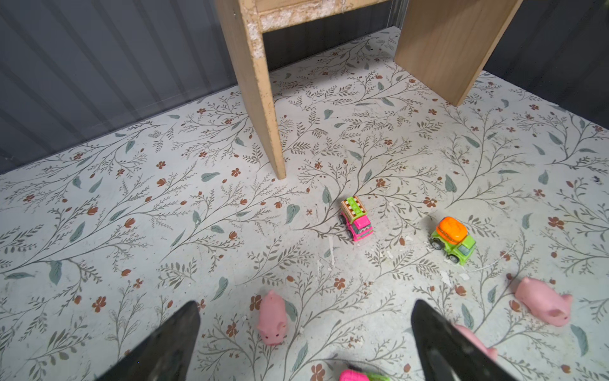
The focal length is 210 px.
The pink-and-green vehicle at pixel (354, 217) lies ahead of the gripper tips, along the gripper axis, by 0.17 metres.
The small pink plastic pig at pixel (548, 306) lies ahead of the gripper tips, along the gripper axis, by 0.08 metres.
The orange-green vehicle at pixel (451, 238) lies ahead of the gripper tips, along the gripper axis, by 0.14 metres.
To grasp the small pink plastic pig at pixel (548, 306), the jaws have to slide right.
In the photo, the orange-green vehicle at pixel (451, 238) is found to the right of the gripper.
In this image, the pink-and-green vehicle at pixel (354, 217) sits on the gripper's right.
